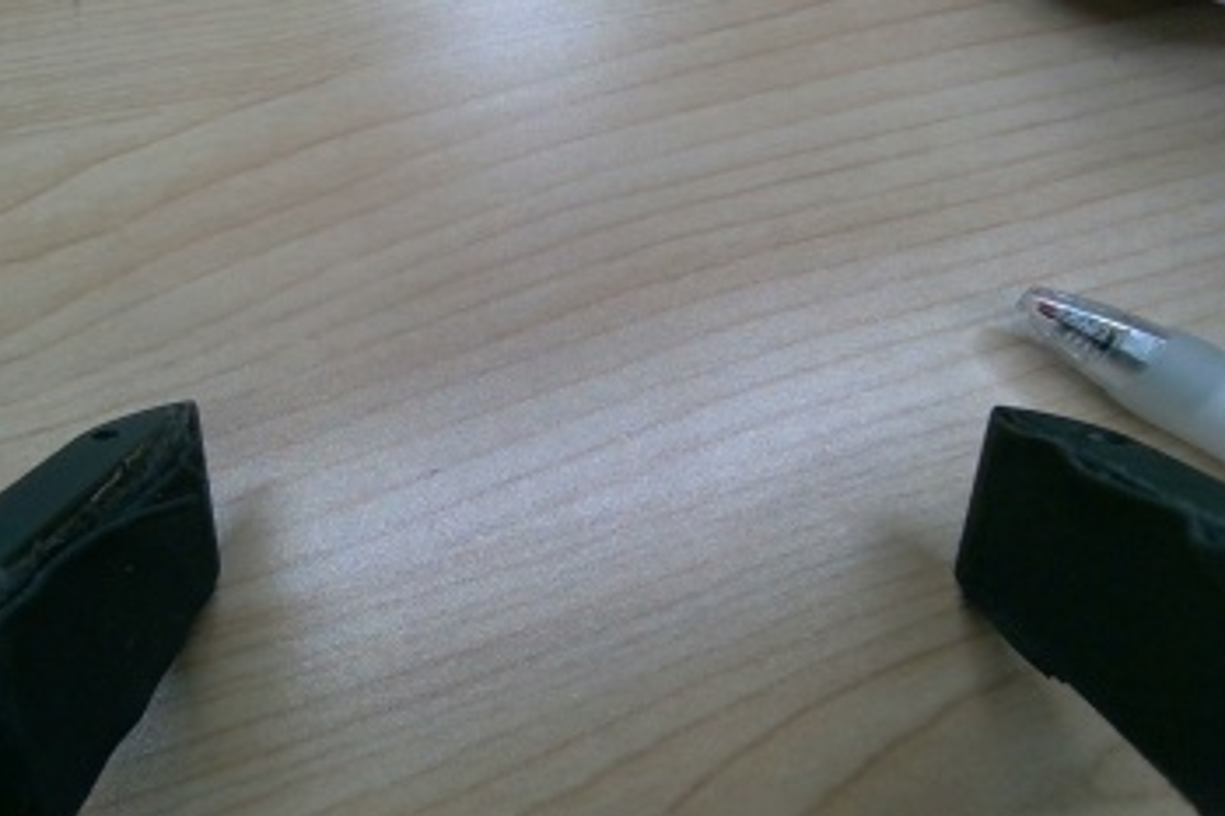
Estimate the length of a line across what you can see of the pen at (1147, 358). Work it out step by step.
Real size: about 1.1 cm
Endpoints: (1124, 405), (1164, 326)
Size in the image = sqrt((1164 - 1124)^2 + (405 - 326)^2) = 89 px
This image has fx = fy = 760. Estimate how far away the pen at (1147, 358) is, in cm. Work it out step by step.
Depth = focal length * real size / size in the image = 760 * 1.1 / 89 = 9.4 cm
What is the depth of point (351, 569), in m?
0.10
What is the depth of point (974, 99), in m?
0.13
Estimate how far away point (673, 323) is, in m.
0.11
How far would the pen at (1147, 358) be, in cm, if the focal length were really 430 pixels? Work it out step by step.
Depth = focal length * real size / size in the image = 430 * 1.1 / 89 = 5.3 cm
